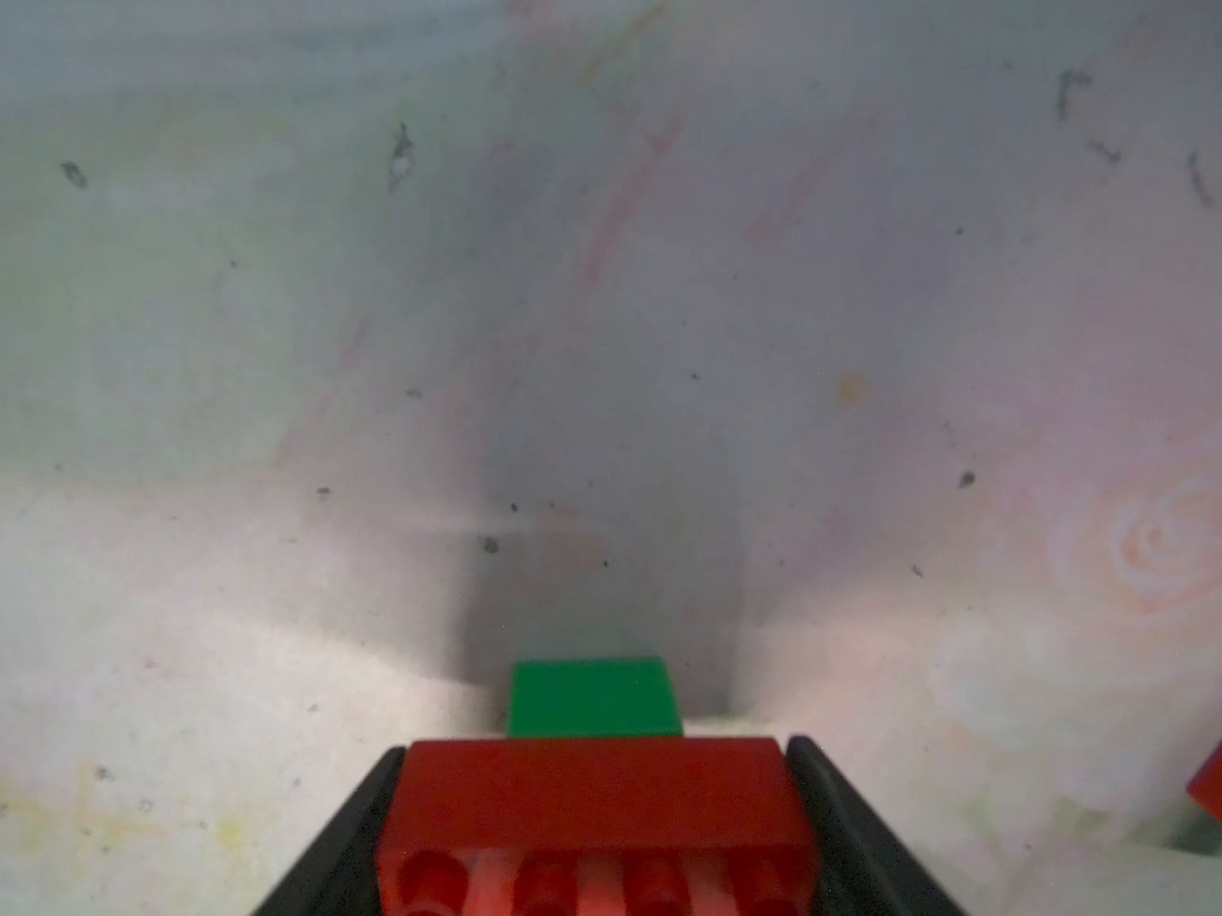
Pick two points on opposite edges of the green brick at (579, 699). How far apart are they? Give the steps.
Physical size ≈ 3.2 cm
Endpoints: (509, 702), (673, 696)
Size in the image = sqrt((673 - 509)^2 + (702 - 696)^2) = 164 px
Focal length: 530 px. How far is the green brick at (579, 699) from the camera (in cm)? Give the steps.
Depth = focal length * physical size / size in the image = 530 * 3.2 / 164 = 10.3 cm
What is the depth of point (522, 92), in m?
0.08
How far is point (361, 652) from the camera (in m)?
0.11
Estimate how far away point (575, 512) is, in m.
0.10
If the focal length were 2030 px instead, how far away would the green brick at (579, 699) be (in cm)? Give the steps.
Depth = focal length * physical size / size in the image = 2030 * 3.2 / 164 = 39.6 cm
